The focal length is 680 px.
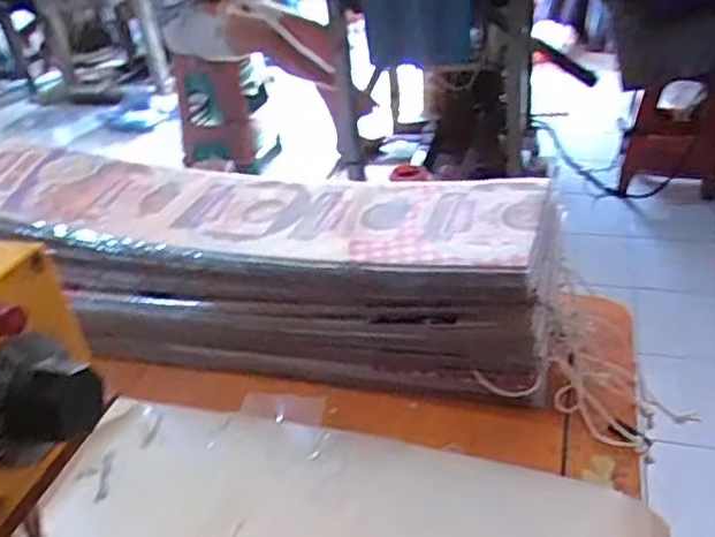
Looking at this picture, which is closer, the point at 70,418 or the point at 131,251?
the point at 70,418

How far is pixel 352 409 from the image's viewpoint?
527 mm

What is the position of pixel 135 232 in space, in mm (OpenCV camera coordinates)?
(-183, -30, 565)

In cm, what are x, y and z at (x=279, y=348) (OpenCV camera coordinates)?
(-6.4, 6.5, 55.6)

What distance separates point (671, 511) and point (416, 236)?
3.853 feet

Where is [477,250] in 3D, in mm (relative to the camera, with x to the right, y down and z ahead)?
(82, -12, 464)

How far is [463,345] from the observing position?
1.643 ft

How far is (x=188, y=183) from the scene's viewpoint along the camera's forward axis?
63.0cm

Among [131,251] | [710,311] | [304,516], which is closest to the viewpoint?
[304,516]

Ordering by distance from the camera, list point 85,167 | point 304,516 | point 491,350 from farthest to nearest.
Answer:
point 85,167 → point 491,350 → point 304,516

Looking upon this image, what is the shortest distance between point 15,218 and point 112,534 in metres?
0.30

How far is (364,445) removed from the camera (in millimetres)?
471

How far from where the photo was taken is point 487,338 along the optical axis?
1.603 ft

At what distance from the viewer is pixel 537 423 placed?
0.50 metres

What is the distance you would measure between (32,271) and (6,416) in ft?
0.17

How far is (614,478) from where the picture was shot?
452mm

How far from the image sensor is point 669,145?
2321mm

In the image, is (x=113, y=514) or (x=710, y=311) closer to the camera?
(x=113, y=514)

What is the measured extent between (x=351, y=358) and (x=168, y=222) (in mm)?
192

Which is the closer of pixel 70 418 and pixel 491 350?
pixel 70 418

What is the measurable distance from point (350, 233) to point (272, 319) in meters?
0.10

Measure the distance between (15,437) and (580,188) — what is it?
2.40m

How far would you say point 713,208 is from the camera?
2.20 meters
